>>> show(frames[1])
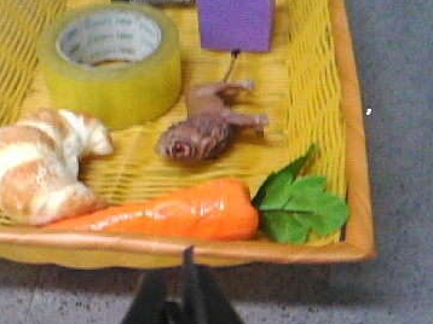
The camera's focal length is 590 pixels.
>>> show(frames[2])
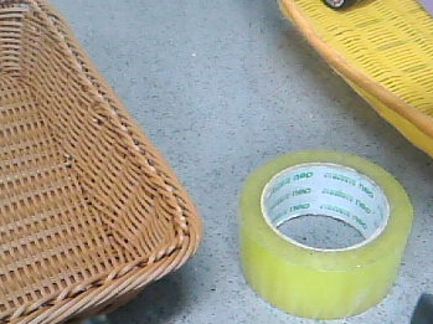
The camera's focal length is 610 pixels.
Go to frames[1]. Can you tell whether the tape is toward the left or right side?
left
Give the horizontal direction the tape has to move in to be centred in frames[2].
left
